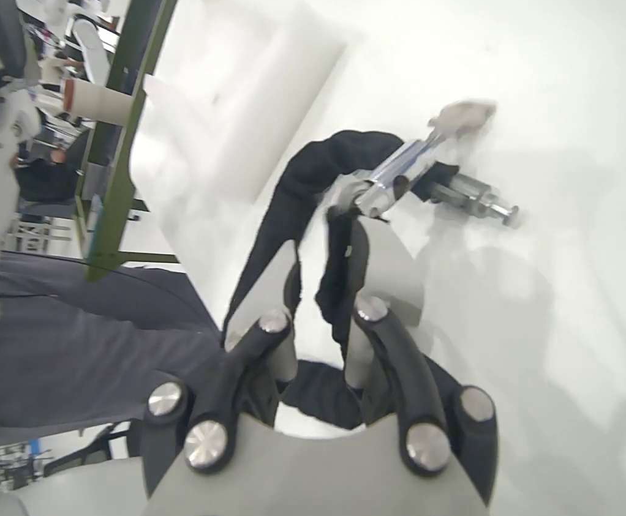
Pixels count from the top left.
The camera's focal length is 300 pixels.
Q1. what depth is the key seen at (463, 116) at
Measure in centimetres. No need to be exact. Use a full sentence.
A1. Measured from the camera, the key seen at (463, 116) is 14 centimetres away.

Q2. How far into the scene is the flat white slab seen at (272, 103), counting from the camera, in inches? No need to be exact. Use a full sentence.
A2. The camera is separated from the flat white slab seen at (272, 103) by 9 inches.

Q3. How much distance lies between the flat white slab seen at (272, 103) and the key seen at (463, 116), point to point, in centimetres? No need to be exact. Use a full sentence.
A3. Between the flat white slab seen at (272, 103) and the key seen at (463, 116), the distance is 14 centimetres.

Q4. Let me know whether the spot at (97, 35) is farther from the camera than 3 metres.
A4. No

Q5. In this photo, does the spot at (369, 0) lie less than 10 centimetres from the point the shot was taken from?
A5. No

